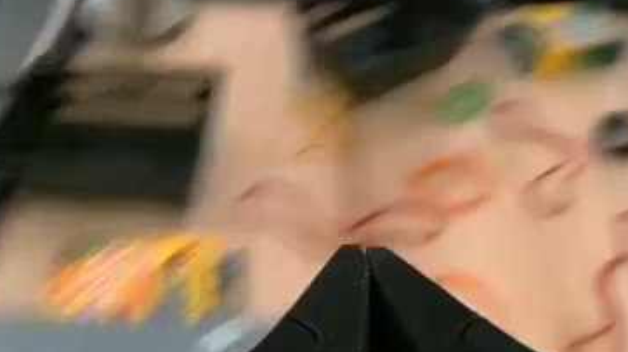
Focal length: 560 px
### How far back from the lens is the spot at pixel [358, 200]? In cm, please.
42.7 cm.

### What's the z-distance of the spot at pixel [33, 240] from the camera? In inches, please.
15.5 in.

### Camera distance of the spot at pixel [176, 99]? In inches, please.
19.5 in.

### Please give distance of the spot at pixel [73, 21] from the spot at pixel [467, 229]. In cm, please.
41.3 cm.

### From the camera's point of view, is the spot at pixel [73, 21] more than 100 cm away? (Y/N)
N.

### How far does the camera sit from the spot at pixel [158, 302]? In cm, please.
33.3 cm.

